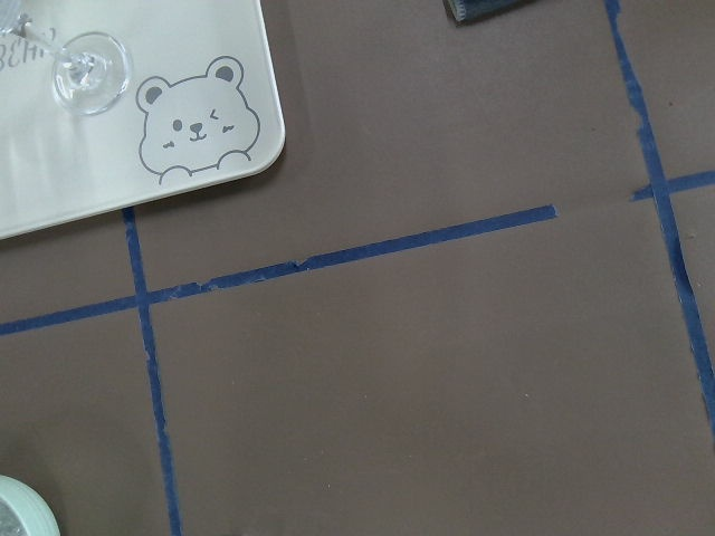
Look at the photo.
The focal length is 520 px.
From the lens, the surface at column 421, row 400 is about 0.38 m away.
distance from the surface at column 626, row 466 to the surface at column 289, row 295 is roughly 0.27 m
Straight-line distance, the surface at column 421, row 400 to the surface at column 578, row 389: 0.11 m.
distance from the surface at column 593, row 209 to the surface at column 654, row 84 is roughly 0.10 m
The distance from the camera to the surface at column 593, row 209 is 0.37 m.
